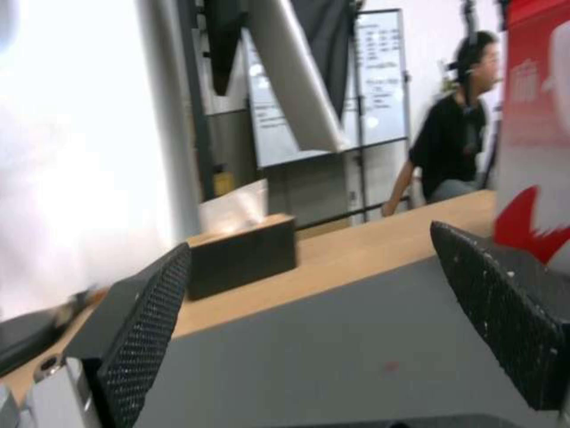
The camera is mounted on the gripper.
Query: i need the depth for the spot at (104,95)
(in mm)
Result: 589 mm
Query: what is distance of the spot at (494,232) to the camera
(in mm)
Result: 473 mm
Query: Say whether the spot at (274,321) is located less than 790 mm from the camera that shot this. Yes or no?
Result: yes
